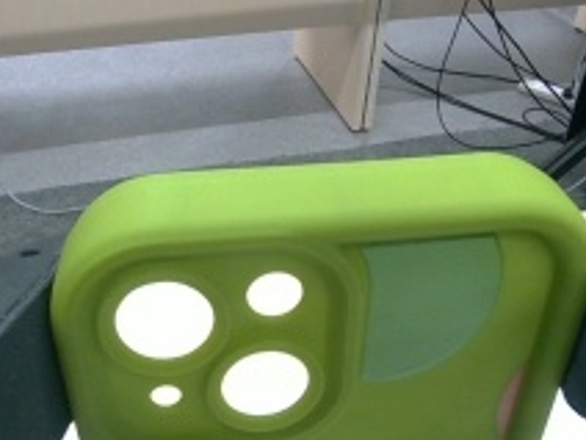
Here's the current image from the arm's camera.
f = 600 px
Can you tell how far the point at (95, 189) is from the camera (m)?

About 1.53 meters.

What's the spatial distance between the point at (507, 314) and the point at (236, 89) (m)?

About 1.95 meters.

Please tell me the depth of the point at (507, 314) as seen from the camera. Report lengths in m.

About 0.09 meters.

